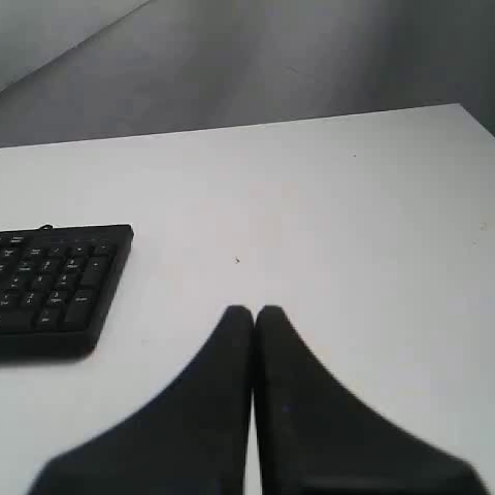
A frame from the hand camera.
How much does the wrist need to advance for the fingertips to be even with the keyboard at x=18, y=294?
0.245 m more.
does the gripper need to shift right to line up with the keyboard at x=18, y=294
nope
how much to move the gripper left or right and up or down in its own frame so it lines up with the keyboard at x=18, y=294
You'd move 0.172 m to the left and 0.108 m down.
